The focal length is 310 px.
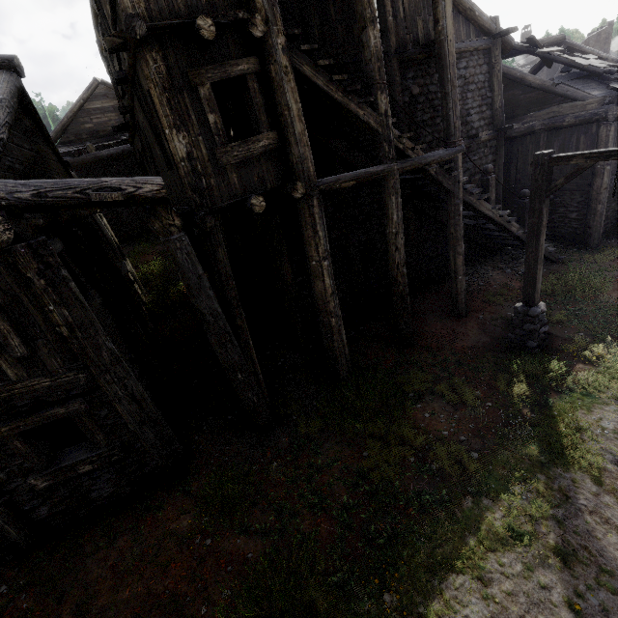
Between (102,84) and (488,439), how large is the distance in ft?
84.0

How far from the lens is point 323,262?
280 inches

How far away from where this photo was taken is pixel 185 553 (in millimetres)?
5062

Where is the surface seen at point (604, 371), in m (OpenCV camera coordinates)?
(6.75, 1.42, 7.05)

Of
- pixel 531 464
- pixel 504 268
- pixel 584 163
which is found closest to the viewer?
pixel 531 464

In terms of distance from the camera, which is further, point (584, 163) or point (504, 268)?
point (504, 268)

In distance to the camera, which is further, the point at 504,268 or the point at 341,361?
the point at 504,268

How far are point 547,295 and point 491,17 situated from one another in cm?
949

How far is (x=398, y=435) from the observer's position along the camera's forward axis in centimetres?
625

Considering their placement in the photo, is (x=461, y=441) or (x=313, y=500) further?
(x=461, y=441)

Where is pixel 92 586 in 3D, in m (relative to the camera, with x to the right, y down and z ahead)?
(-3.39, 4.34, 4.84)

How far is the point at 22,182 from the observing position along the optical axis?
14.3 feet

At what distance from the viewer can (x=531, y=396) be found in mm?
6828

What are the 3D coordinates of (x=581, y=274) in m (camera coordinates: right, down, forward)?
(9.13, -1.15, 10.34)

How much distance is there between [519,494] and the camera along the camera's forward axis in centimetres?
494

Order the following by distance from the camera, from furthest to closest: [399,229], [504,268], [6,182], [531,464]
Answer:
[504,268] → [399,229] → [531,464] → [6,182]

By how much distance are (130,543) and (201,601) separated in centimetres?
180

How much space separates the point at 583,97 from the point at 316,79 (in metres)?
12.3

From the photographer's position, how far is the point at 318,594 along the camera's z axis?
412 centimetres

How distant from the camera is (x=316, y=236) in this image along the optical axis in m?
6.90

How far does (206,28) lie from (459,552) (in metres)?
8.73

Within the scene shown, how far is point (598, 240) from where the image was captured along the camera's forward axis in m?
12.7

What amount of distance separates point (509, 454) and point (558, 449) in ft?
2.50
